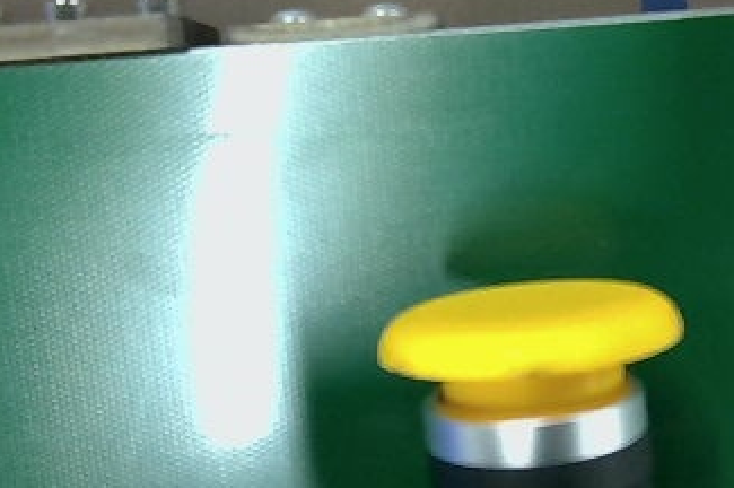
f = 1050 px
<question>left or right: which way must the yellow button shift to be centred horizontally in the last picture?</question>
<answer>left</answer>
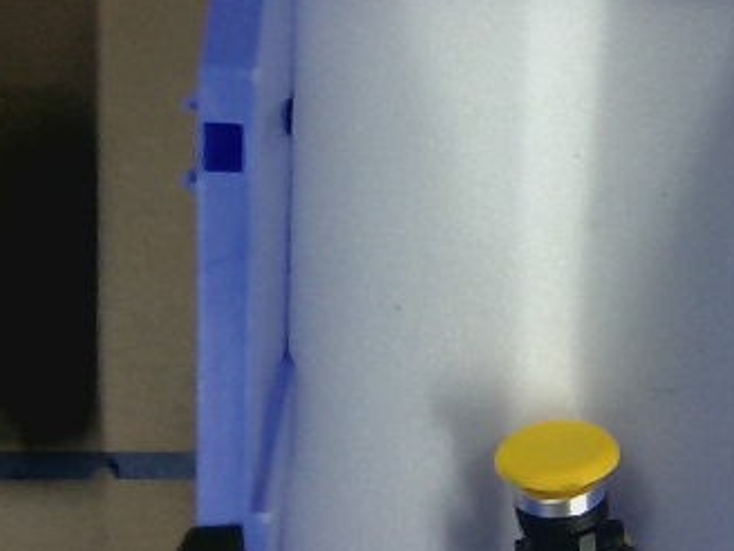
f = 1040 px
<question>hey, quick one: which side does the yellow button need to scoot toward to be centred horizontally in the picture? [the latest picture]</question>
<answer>left</answer>
